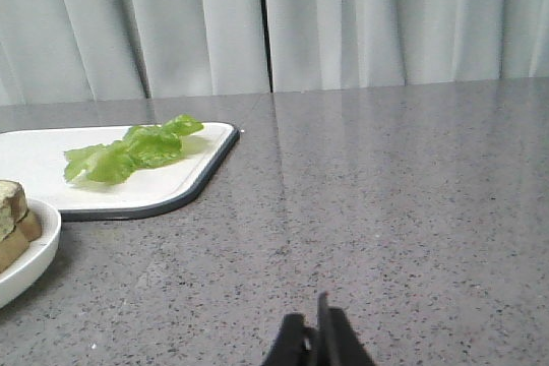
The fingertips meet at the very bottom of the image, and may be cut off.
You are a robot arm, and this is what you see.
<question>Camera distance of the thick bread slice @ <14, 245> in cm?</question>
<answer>In this image, the depth of the thick bread slice @ <14, 245> is roughly 33.1cm.</answer>
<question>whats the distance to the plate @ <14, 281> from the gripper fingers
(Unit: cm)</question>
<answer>Distance from the fingertips to the plate @ <14, 281>: 23.4cm.</answer>
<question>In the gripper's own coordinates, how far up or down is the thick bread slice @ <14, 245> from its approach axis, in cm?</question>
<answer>For the arm to point straight at the thick bread slice @ <14, 245>, its up/down shift in the gripper frame is 6.5cm down.</answer>
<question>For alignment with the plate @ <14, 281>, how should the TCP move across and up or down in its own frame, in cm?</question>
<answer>In the tool frame, pointing the fingers straight at the plate @ <14, 281> calls for a shift of 16.6cm left and 6.4cm down.</answer>
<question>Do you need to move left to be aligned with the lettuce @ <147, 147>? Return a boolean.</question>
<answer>true</answer>
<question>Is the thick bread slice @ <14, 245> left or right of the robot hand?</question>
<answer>To grasp the thick bread slice @ <14, 245>, the jaws have to slide left.</answer>
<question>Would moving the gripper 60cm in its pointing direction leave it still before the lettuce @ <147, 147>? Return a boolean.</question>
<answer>false</answer>
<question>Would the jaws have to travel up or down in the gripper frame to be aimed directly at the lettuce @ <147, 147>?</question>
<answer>For pointing at the lettuce @ <147, 147>, the required vertical shift in the tool frame is down.</answer>
